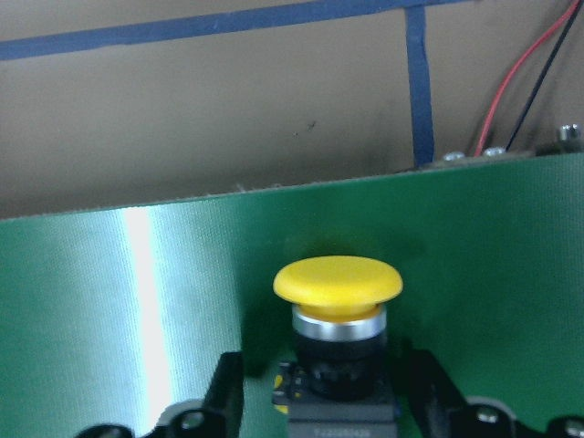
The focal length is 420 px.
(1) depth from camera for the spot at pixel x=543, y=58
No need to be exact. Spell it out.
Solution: twenty-one centimetres
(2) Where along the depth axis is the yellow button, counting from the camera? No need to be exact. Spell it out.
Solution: thirteen centimetres
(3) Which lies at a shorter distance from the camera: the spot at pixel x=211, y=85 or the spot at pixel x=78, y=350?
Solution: the spot at pixel x=78, y=350
